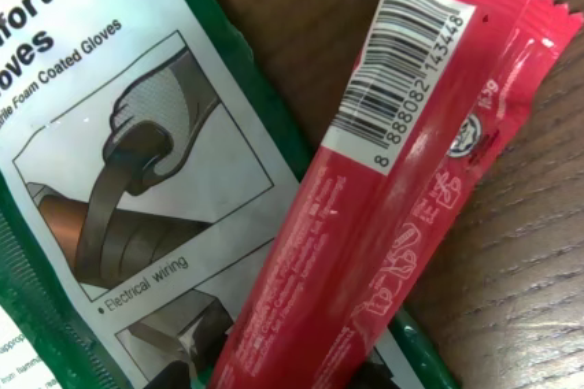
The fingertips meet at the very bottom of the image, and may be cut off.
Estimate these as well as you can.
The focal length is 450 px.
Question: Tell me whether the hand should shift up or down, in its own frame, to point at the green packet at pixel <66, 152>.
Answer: up

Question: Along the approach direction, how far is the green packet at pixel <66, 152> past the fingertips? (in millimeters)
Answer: approx. 25 mm

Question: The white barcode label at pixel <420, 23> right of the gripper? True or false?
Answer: true

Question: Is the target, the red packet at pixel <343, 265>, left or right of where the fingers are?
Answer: right

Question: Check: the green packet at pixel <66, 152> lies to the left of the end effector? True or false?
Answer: true

